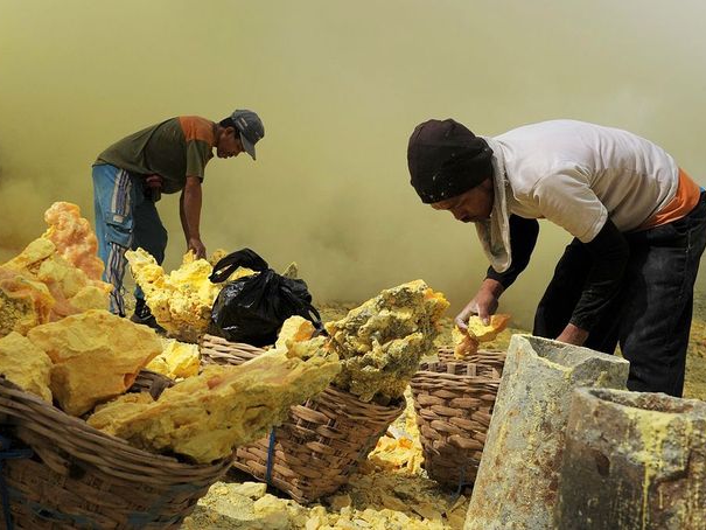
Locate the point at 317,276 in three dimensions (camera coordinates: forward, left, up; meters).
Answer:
(8.33, 0.41, -0.13)

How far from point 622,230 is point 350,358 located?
123 cm

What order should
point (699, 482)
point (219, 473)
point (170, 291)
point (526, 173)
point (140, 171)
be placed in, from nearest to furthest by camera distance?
point (699, 482) < point (219, 473) < point (526, 173) < point (170, 291) < point (140, 171)

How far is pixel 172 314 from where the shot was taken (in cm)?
371

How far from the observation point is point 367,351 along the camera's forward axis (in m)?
2.56

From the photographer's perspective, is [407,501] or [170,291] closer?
[407,501]

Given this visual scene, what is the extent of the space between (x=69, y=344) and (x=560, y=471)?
1.18 m

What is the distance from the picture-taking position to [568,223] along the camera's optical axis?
2.52 m

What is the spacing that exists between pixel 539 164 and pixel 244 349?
1.29 metres

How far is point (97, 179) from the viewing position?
5.22 metres

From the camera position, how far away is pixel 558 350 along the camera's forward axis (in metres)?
2.07

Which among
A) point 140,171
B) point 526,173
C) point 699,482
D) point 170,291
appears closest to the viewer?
point 699,482

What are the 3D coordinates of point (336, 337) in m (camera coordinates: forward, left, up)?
(2.63, 0.06, -0.27)

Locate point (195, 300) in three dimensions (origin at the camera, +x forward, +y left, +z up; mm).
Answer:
(3619, 796, -180)

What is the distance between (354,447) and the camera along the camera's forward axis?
105 inches

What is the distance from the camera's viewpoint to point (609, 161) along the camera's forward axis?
266 centimetres

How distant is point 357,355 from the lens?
2566mm

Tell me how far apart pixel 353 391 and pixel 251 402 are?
1.05 m

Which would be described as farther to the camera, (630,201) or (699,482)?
(630,201)

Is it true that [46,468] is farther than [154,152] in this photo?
No

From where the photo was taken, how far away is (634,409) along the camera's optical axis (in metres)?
1.36

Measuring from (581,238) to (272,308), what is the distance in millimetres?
1292

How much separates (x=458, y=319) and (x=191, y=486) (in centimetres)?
205
